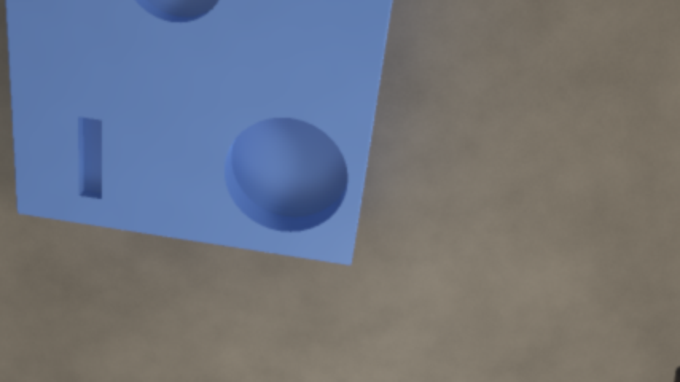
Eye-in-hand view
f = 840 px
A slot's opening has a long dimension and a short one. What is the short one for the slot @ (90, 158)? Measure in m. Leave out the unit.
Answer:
0.009
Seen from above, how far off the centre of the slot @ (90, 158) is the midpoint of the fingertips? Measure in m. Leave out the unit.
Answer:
0.127
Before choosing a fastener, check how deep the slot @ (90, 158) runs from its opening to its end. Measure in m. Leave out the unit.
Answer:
0.005
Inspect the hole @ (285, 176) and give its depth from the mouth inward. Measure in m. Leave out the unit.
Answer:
0.014
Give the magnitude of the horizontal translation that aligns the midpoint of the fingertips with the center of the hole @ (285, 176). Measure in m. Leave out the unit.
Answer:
0.056
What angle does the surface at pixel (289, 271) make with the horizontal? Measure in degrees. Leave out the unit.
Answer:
0
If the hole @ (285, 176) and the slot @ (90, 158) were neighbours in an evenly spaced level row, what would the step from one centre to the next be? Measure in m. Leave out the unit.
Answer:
0.078
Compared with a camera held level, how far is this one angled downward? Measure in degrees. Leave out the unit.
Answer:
65
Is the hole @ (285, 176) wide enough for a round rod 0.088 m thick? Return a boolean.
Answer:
false
